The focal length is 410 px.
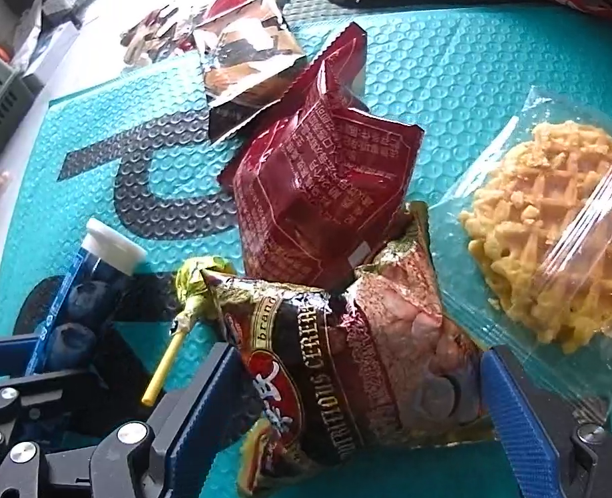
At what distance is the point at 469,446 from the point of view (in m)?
0.121

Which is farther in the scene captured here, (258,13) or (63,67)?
(63,67)

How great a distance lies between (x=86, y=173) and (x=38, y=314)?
3.58 inches

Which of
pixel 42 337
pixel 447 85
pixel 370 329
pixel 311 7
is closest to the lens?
pixel 370 329

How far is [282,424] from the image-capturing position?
105 millimetres

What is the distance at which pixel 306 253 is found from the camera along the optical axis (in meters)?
0.127

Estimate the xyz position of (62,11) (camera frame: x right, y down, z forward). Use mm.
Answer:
(-1042, -944, 1257)

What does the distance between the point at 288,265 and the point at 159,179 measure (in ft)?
0.379

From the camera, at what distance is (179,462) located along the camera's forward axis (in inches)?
2.83

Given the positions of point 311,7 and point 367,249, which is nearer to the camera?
point 367,249

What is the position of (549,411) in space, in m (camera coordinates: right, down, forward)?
(0.051, 0.036, 0.072)

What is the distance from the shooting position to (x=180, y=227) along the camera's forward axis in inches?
7.58

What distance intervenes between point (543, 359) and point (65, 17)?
1.882 metres

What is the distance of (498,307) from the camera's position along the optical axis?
132 millimetres

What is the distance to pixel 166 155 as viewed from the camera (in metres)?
0.214

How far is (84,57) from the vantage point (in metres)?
1.179

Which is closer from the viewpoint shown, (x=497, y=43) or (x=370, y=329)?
(x=370, y=329)

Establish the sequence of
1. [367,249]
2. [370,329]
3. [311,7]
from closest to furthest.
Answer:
[370,329]
[367,249]
[311,7]

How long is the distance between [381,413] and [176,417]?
52 mm

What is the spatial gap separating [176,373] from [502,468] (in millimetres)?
133

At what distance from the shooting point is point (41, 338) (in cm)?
15.3

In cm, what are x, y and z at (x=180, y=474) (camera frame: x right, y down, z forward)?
(-2.7, 4.5, 7.1)

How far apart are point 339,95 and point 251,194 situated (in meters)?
0.046
